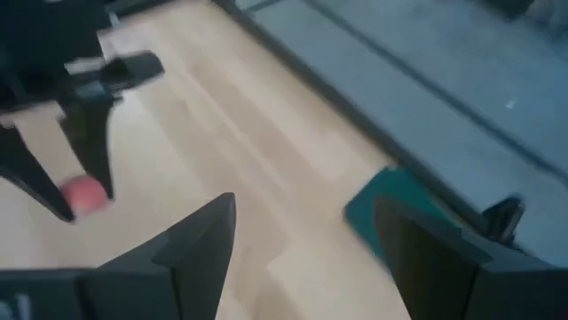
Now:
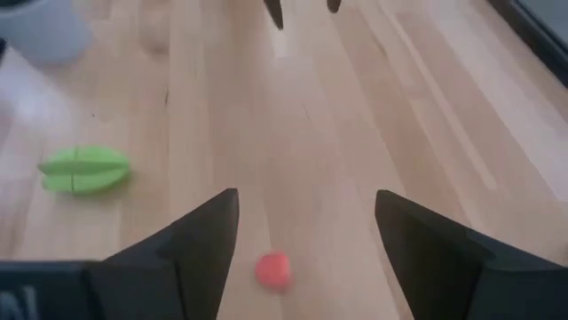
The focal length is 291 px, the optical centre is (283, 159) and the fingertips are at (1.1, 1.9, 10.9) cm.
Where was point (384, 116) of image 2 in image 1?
[199, 164]
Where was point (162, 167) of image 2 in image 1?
out of view
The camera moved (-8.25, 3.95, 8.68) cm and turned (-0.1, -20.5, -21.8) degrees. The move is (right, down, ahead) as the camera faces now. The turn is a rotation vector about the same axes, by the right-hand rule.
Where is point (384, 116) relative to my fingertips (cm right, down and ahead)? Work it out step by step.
Same point in image 1: (199, 164)
Lens distortion: small
With the camera's turn undone = (199, 164) rotated by (0.1, 20.5, 21.8) degrees = (307, 152)
Parallax in x = 307 - 384 = -77 px
Pixels from centre = 307 - 283 = 24 px
Depth = (focal length * move right - pixels from centre * move ahead) / parallax = (291 * (-8.25) - 24 * 8.68) / (-77) = (-2400.75 - 208.32) / (-77) = -2609.07 / (-77) = 33.9 cm
Right of the camera = (x - centre x) * depth / focal length = (384 - 283) * 33.9 / 291 = 11.8 cm
Down from the camera = (y - centre y) * depth / focal length = (116 - 159) * 33.9 / 291 = -5.0 cm
From the fingertips = (right, down, depth) - fingertips = (11.8, -5.0, 33.9) - (1.1, 1.9, 10.9) = (10.7, -6.9, 23.0) cm
If I closed now, would that point be between the fingertips? no
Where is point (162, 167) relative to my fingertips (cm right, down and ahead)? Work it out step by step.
Same point in image 1: out of view, so can't triangulate
Depth by eye: about 31.2 cm
Right of the camera = (x - centre x) * depth / focal length = (162 - 283) * 31.2 / 291 = -13.0 cm
Down from the camera = (y - centre y) * depth / focal length = (167 - 159) * 31.2 / 291 = 0.9 cm
From the fingertips = (right, down, depth) - fingertips = (-13.0, 0.9, 31.2) - (1.1, 1.9, 10.9) = (-14.1, -1.0, 20.3) cm
If I closed now, would that point be between the fingertips? no
